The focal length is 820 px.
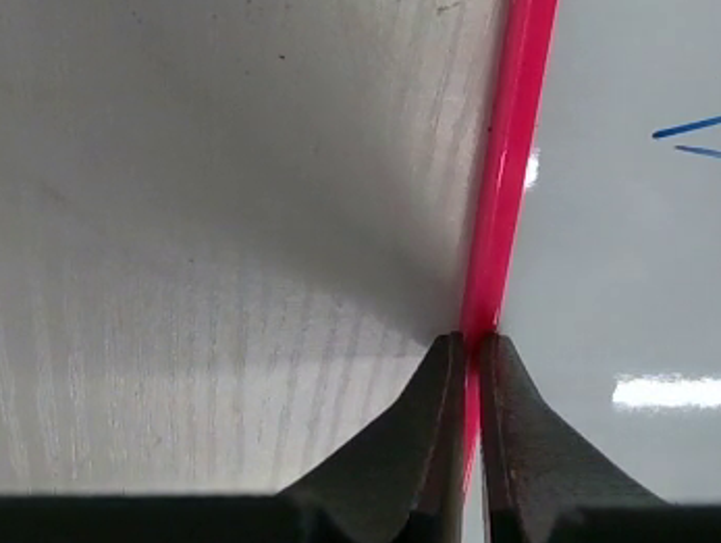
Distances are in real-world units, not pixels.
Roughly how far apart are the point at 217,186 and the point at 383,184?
2.4 cm

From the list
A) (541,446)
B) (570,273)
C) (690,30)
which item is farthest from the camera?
(570,273)

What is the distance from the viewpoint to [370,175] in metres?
0.120

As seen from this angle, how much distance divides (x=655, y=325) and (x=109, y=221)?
96 mm

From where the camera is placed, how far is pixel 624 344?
0.149 meters

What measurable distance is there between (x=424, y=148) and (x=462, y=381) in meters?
0.038

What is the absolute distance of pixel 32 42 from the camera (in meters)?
0.105

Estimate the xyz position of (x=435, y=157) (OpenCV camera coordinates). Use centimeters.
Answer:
(1.1, -1.7, 12.0)

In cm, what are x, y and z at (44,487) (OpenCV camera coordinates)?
(-5.2, 3.6, 14.6)

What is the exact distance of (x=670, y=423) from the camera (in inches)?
6.51

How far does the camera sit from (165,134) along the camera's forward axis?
0.114 m

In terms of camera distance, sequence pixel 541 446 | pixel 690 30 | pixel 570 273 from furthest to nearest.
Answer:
1. pixel 570 273
2. pixel 690 30
3. pixel 541 446

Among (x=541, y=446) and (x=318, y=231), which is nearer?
(x=541, y=446)

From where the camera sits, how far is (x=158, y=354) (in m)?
0.132

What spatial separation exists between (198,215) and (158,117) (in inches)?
0.60

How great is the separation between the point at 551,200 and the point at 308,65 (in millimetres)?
43

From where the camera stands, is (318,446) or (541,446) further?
(318,446)

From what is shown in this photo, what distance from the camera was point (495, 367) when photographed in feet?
0.409

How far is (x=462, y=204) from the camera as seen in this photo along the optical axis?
125 mm

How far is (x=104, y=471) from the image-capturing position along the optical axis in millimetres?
146

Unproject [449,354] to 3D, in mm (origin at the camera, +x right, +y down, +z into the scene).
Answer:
(15, 13, 132)
